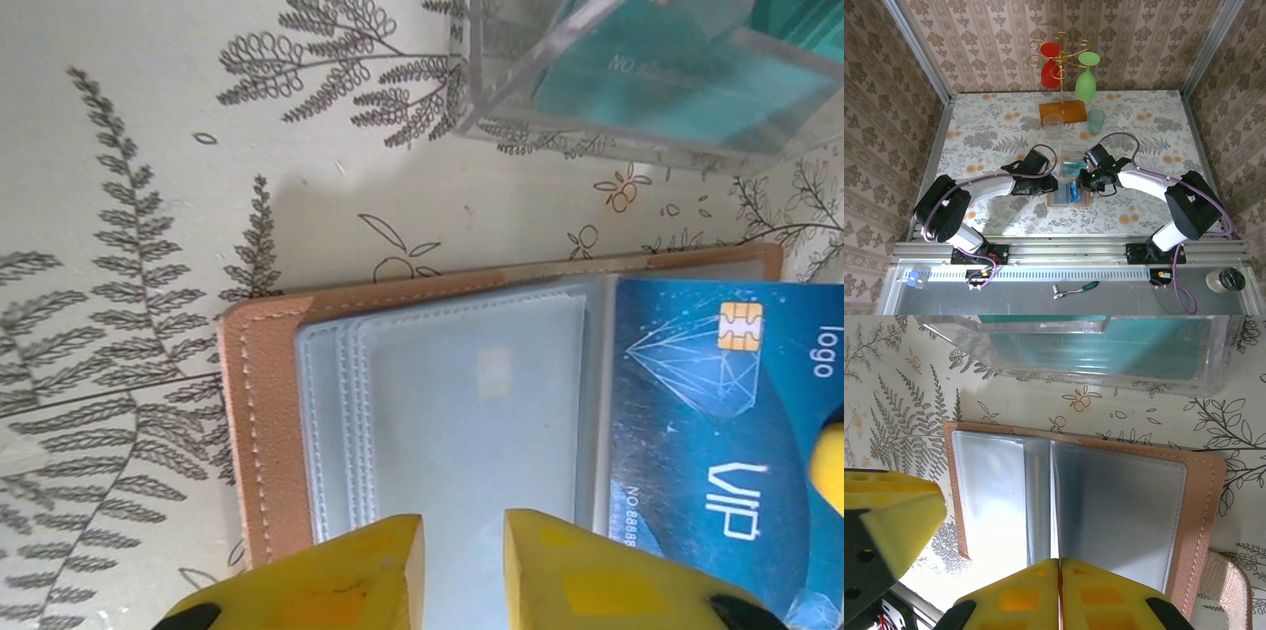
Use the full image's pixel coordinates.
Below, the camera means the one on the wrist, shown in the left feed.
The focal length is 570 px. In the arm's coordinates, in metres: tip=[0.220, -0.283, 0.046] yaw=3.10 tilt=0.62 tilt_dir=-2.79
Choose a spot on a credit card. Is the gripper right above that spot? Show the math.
Credit card: pixel (740, 420)
Going straight down, the gripper lands at: (390, 475)
Gap right in the image ≈ 0.074 m
Gap up in the image ≈ 0.005 m
Image right, in the arm's axes = (cos(yaw), sin(yaw)) = (cos(3.10), sin(3.10)) = (-0.999, 0.042)
Image up, in the arm's axes = (-sin(yaw), cos(yaw)) = (-0.042, -0.999)
Move = gap right × image right + gap up × image up = 0.074 × (-0.999, 0.042) + 0.005 × (-0.042, -0.999) = (-0.074, -0.002) m
New position = tip + move = (0.220, -0.283) + (-0.074, -0.002) = (0.146, -0.285) m
Length of the move = √((-0.074)² + (-0.002)²) = 0.074 m
Lined up (within 0.02 m)? 0.074 ≥ 0.02, so no
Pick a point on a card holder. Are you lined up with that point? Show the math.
Card holder: pixel (268, 420)
Going straight down, the gripper lands at: (390, 475)
Gap right in the image ≈ -0.023 m
Gap up in the image ≈ 0.016 m
Image right, in the arm's axes = (cos(yaw), sin(yaw)) = (cos(3.10), sin(3.10)) = (-0.999, 0.042)
Image up, in the arm's axes = (-sin(yaw), cos(yaw)) = (-0.042, -0.999)
Move = gap right × image right + gap up × image up = -0.023 × (-0.999, 0.042) + 0.016 × (-0.042, -0.999) = (0.022, -0.017) m
New position = tip + move = (0.220, -0.283) + (0.022, -0.017) = (0.242, -0.300) m
Length of the move = √(0.022² + (-0.017)²) = 0.028 m
Lined up (within 0.02 m)? 0.028 ≥ 0.02, so no
